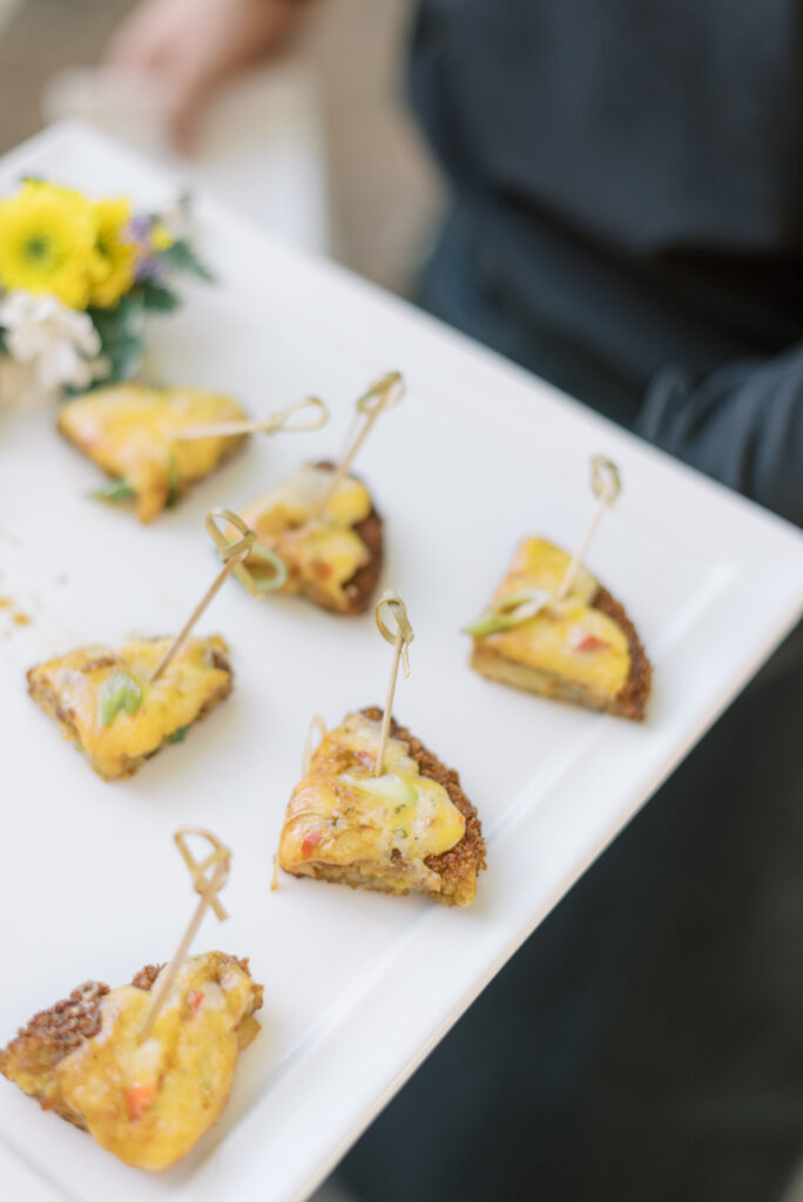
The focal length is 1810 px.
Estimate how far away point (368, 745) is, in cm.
44.4
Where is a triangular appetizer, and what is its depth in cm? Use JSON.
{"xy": [383, 816], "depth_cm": 43.1}
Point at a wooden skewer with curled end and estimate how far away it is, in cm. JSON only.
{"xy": [202, 906], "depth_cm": 38.8}
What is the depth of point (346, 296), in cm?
54.1
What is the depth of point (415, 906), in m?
0.44
